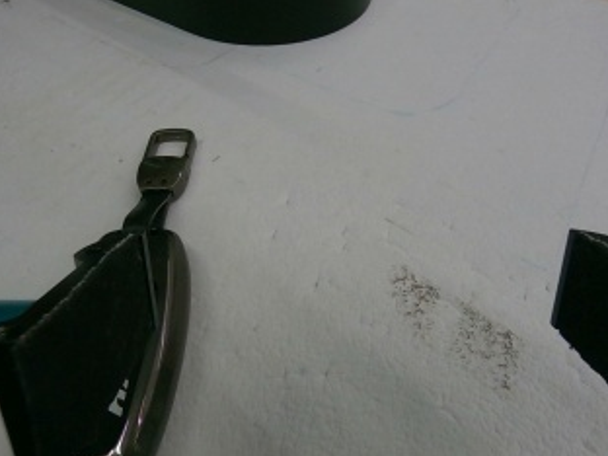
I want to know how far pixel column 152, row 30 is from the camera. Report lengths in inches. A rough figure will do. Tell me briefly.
In camera coordinates, pixel column 152, row 30 has a depth of 11 inches.
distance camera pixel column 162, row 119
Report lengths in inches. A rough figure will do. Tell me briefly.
Pixel column 162, row 119 appears at a camera distance of 8 inches.
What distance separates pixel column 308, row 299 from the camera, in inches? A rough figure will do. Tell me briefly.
The estimated depth of pixel column 308, row 299 from the camera is 6 inches.
